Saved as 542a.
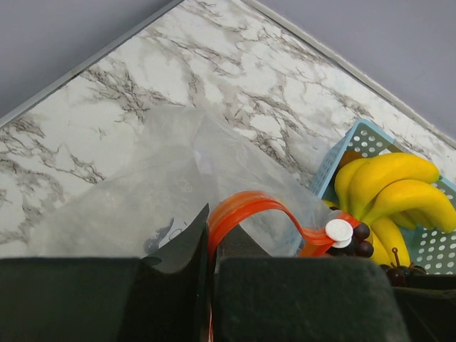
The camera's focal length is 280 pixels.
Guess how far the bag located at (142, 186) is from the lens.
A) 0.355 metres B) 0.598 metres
A
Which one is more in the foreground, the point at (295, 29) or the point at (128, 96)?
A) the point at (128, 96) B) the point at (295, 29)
A
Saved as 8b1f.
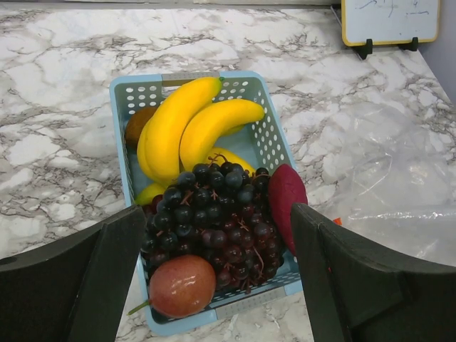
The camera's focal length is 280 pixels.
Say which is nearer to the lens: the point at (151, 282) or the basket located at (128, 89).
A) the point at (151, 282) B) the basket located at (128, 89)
A
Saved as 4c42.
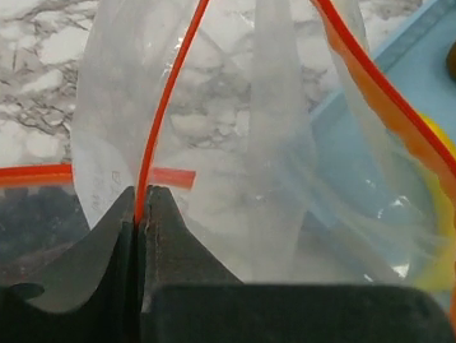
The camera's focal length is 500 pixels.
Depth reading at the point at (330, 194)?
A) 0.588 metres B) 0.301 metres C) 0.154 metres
B
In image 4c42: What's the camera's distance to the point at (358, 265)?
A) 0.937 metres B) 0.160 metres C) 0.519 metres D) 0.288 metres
D
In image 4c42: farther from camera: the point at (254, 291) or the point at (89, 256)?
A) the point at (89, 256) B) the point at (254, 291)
A
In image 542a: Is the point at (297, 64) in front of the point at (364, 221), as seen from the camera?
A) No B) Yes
A
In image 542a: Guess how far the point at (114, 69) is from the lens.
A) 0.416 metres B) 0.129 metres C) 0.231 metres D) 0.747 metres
A
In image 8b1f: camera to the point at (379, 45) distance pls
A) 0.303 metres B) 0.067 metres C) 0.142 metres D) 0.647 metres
D
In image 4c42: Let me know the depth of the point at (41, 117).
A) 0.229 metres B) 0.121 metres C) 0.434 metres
C
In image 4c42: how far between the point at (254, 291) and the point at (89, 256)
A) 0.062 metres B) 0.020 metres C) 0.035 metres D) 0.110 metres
A
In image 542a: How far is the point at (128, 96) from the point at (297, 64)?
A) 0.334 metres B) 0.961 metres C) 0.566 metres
A
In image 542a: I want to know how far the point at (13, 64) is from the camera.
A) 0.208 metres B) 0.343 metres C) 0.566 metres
B
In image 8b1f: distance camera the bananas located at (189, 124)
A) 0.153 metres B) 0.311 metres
B
